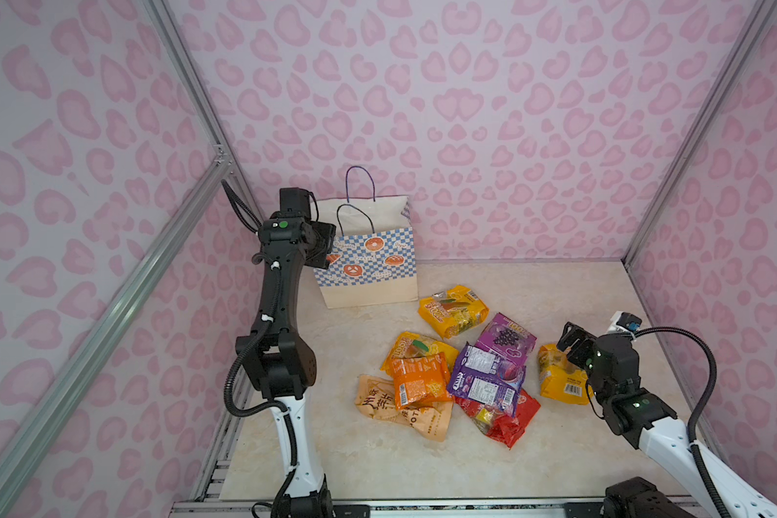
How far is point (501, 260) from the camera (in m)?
1.262
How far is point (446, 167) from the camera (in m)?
1.010
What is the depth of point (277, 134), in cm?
92.5
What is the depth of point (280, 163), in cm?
97.8
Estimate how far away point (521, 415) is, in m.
0.840
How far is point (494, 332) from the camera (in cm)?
96.6
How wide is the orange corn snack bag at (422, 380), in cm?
14.3
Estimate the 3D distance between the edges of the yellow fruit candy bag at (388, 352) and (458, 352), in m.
0.183
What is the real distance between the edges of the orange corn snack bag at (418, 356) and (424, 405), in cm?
11.5
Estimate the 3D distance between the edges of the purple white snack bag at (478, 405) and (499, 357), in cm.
12.9
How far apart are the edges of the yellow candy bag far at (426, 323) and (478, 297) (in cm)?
17.0
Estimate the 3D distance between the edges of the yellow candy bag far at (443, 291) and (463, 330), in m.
0.143
